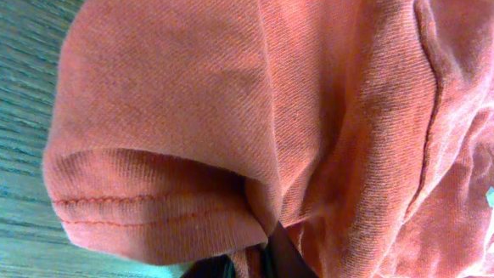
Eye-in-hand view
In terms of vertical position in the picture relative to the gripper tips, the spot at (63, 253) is further down.
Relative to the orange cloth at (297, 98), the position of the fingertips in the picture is lower.
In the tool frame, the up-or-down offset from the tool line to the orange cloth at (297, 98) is 38 mm up.
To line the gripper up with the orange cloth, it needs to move 17 mm to the right.
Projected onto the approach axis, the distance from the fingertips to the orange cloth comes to 21 mm.
